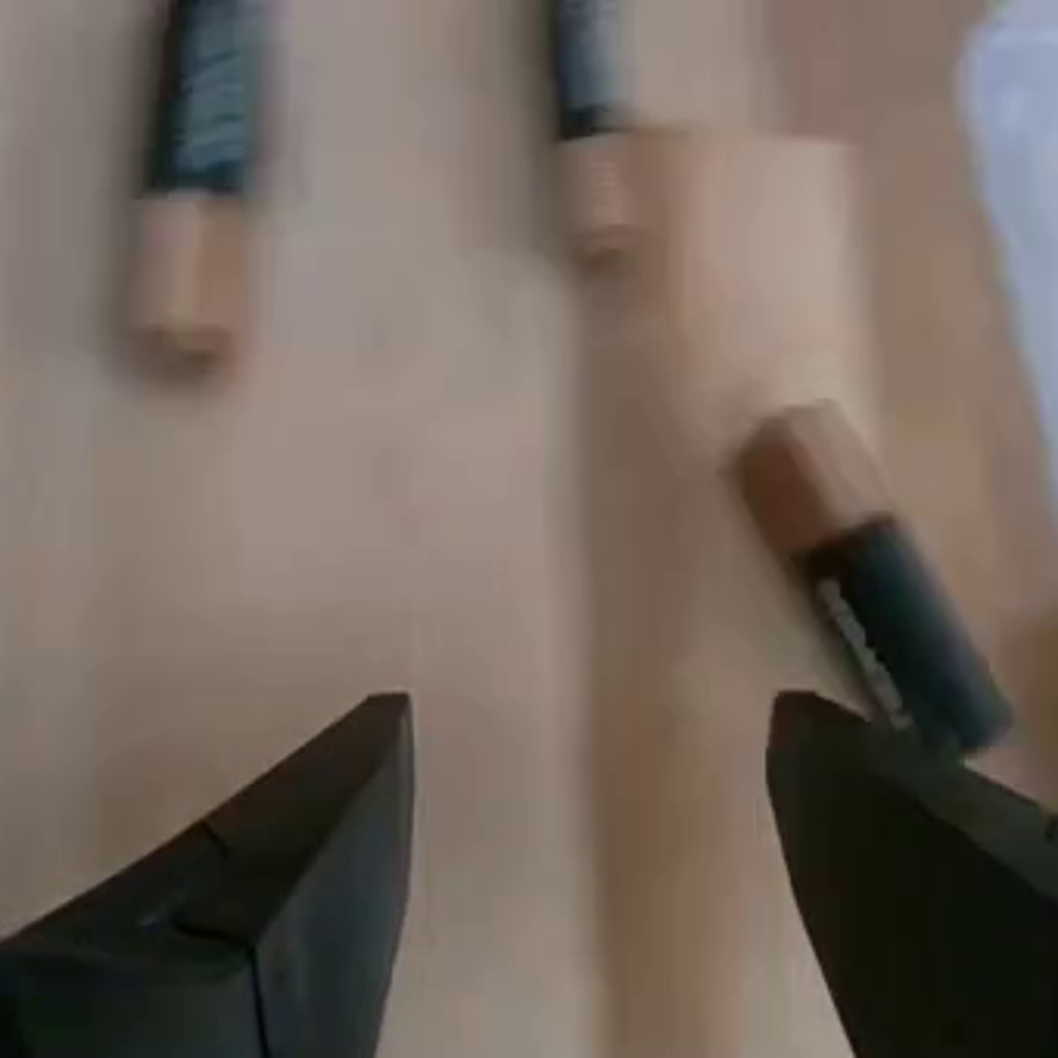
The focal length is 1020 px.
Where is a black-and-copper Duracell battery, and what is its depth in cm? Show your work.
Location: (807, 471)
Endpoints: (818, 615), (921, 558)
Size in the image = √((921 − 818)² + (615 − 558)²) = 118 px
Actual size ≈ 1.5 cm
Depth = focal length × actual size ÷ size in the image = 1020 × 1.5 ÷ 118 = 13.0 cm
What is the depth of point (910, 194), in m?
0.15
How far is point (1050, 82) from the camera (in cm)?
16.4
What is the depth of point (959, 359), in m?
0.15
